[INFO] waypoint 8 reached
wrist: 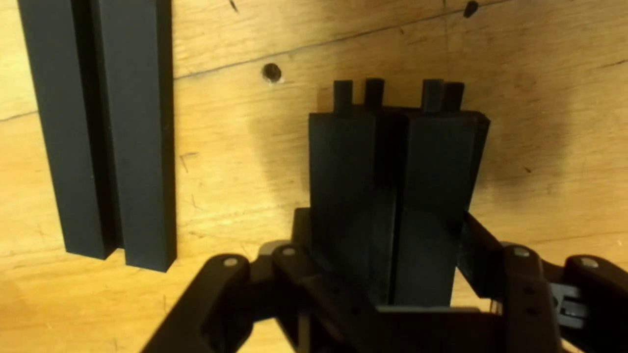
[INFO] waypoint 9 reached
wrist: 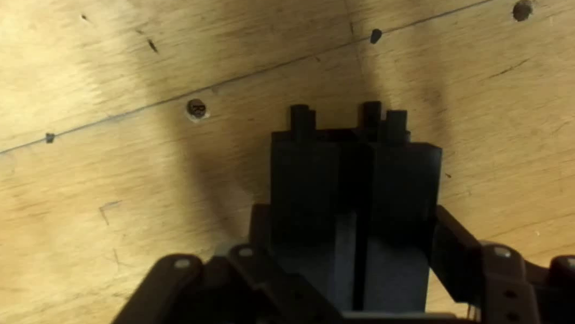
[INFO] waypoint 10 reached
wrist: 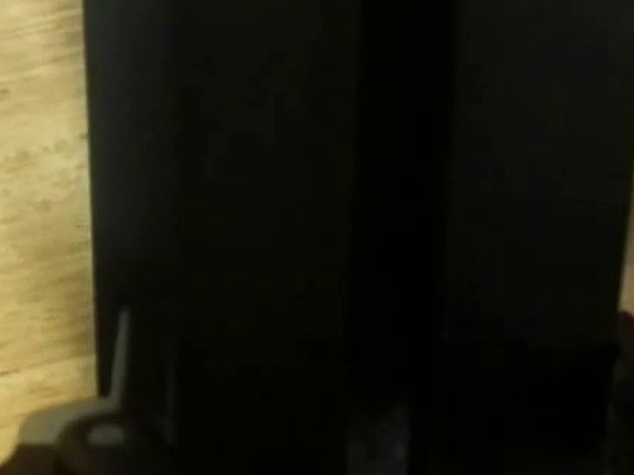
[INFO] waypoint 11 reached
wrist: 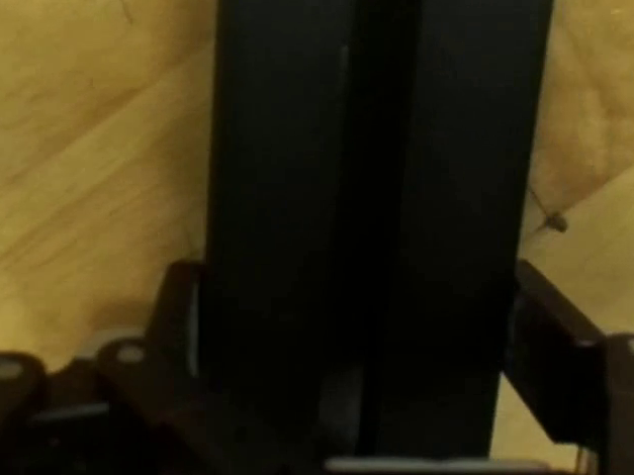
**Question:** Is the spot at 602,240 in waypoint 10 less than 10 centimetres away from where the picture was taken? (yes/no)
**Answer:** no

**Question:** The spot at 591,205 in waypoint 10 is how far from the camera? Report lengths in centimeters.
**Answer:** The camera sees the spot at 591,205 in waypoint 10 at a depth of 14.4 centimetres.

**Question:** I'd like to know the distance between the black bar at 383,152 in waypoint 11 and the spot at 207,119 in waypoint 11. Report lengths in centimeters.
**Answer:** Measured in 3D, the distance from the black bar at 383,152 in waypoint 11 to the spot at 207,119 in waypoint 11 is 3.6 centimetres.

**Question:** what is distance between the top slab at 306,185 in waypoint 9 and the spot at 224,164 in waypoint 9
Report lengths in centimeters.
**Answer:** The segment joining the top slab at 306,185 in waypoint 9 and the spot at 224,164 in waypoint 9 has a length of 6.6 centimetres.

